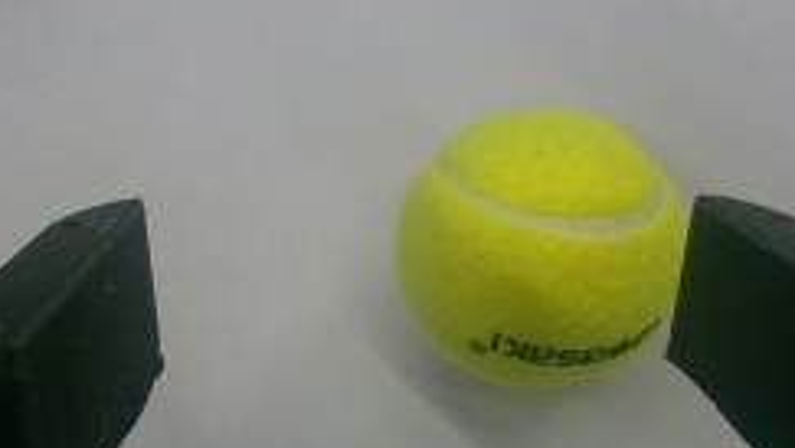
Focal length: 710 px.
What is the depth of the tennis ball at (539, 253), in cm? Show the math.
Real size ≈ 6.0 cm
Endpoints: (539, 109), (539, 387)
Size in pixels = 387 - 109 = 278 px
Distance from the camera = focal length * real size / size in pixels = 710 * 6.0 / 278 = 15.3 cm
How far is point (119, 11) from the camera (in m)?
0.28
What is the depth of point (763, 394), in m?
0.09
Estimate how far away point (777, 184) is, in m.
0.20
